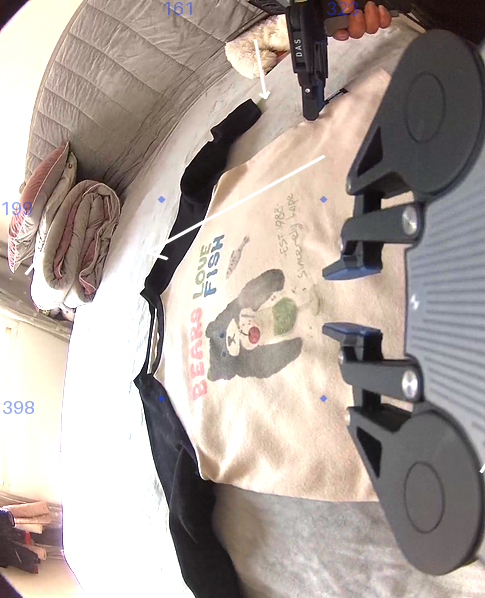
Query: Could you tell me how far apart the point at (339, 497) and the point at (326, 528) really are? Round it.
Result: 3 cm.
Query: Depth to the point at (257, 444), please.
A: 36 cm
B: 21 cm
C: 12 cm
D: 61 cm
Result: B
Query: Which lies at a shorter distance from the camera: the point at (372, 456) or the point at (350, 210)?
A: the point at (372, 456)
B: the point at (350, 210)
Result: A
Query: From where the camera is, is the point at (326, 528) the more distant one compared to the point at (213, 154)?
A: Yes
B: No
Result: B
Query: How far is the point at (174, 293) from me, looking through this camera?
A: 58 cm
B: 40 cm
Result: B
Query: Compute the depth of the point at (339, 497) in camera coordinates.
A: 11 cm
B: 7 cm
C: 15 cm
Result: C
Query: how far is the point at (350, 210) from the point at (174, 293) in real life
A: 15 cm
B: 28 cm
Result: B
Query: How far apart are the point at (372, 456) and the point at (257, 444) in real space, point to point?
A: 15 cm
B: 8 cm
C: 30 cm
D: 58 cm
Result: A
